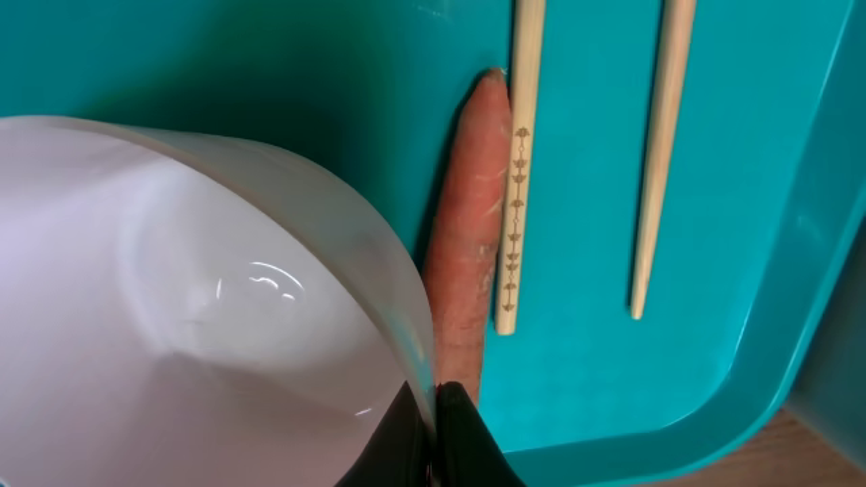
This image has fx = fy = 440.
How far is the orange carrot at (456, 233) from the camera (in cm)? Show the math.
Physical size ≈ 1.9 cm
Opposite edges: (433, 231), (498, 239)
Size in the image = sqrt((498 - 433)^2 + (239 - 231)^2) = 65 px
Depth = focal length * physical size / size in the image = 440 * 1.9 / 65 = 12.9 cm
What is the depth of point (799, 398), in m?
0.183
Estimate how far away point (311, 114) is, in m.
0.123
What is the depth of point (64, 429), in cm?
11.6
